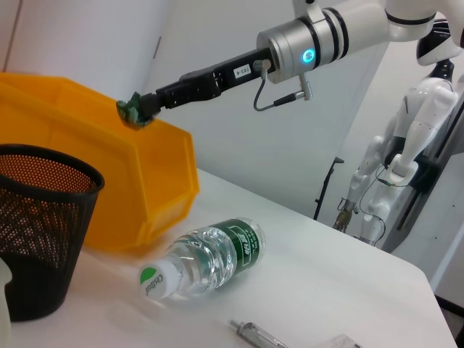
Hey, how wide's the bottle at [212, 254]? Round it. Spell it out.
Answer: two inches
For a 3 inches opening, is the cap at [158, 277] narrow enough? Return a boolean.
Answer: true
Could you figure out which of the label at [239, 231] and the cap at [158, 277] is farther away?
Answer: the label
